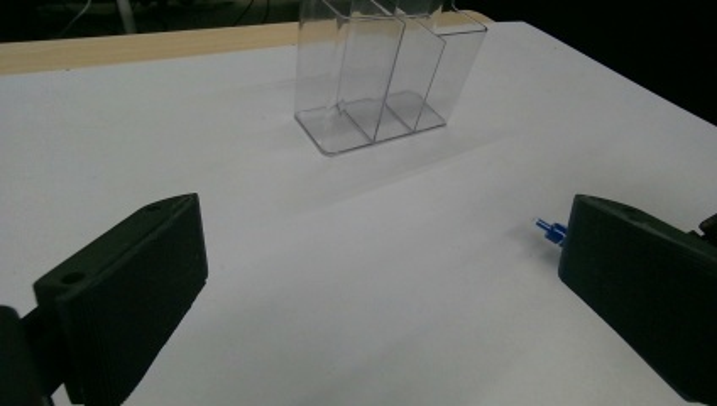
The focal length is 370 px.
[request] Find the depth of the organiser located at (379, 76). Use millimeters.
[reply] The depth is 244 millimeters.
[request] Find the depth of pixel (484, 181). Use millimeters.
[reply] The depth is 286 millimeters.
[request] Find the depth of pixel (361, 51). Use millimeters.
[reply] The depth is 221 millimeters.
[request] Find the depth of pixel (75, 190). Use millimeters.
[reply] The depth is 218 millimeters.
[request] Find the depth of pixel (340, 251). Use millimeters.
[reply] The depth is 220 millimeters.
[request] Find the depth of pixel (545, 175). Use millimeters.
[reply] The depth is 305 millimeters.
